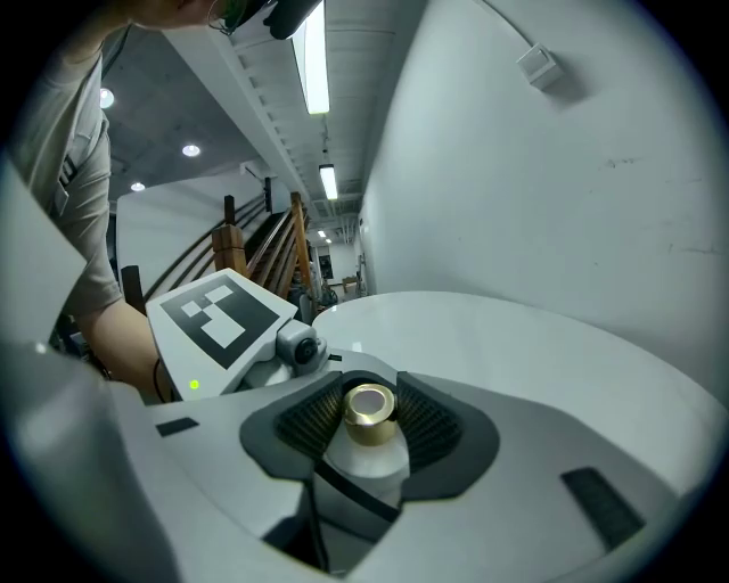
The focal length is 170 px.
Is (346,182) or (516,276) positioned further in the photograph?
(346,182)

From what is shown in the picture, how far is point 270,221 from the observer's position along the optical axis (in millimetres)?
4134

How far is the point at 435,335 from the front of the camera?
35.4 cm

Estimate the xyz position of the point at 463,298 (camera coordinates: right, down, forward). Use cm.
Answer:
(32.8, 3.4, 55.2)

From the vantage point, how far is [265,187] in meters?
4.34

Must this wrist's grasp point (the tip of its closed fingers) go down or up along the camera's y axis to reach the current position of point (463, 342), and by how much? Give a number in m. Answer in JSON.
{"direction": "down", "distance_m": 0.050}

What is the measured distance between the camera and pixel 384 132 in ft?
4.14

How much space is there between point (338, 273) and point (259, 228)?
95.70 inches

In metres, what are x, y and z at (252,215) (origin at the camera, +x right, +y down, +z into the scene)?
(-2.802, -1.781, 3.547)

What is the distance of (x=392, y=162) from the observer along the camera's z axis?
1264 millimetres

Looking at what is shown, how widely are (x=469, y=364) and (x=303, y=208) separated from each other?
3895mm

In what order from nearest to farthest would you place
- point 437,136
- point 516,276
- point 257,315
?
point 257,315, point 516,276, point 437,136

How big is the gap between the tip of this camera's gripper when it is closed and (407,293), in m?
0.70

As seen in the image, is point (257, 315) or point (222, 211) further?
point (222, 211)

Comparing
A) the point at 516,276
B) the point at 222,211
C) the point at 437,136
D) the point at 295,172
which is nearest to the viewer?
the point at 516,276

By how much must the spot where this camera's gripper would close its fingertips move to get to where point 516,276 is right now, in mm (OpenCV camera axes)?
(435, -91, 300)

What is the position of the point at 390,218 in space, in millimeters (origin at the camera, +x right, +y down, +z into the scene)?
(222, -711, 1644)

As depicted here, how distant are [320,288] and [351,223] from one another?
72.98 inches

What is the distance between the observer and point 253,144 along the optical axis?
130.0 centimetres

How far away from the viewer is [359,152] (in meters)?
2.12

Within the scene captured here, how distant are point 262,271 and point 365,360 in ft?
5.38

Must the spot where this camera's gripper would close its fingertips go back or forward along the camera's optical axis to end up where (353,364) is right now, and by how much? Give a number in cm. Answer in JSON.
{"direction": "forward", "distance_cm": 2.7}

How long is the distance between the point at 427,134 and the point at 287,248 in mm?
2066

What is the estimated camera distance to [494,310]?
0.40 metres

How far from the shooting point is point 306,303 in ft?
8.26

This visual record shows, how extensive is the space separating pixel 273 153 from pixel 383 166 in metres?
1.31
